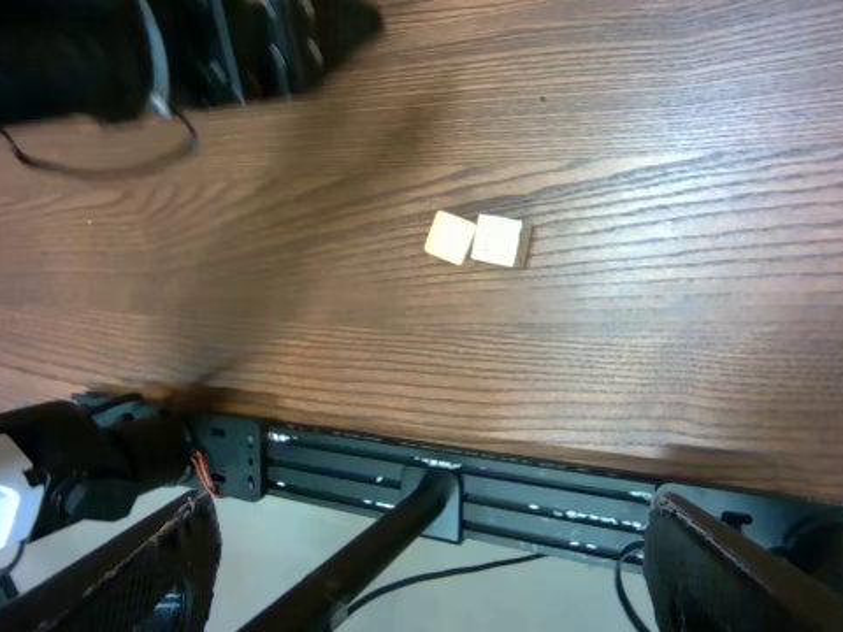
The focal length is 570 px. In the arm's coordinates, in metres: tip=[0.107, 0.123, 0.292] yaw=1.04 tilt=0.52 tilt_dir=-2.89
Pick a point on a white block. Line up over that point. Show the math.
White block: pixel (452, 229)
Spot straight below the gripper: (604, 338)
Gap right in the image ≈ -0.099 m
Gap up in the image ≈ 0.072 m
Image right, in the arm's axes = (cos(yaw), sin(yaw)) = (cos(1.04), sin(1.04)) = (0.506, 0.862)
Image up, in the arm's axes = (-sin(yaw), cos(yaw)) = (-0.862, 0.506)
Move = gap right × image right + gap up × image up = -0.099 × (0.506, 0.862) + 0.072 × (-0.862, 0.506) = (-0.112, -0.049) m
Goal = tip + move = (0.107, 0.123) + (-0.112, -0.049) = (-0.005, 0.074) m
Distance to move = √((-0.112)² + (-0.049)²) = 0.122 m
Lined up to begin with (within 0.02 m)? 0.122 ≥ 0.02, so no
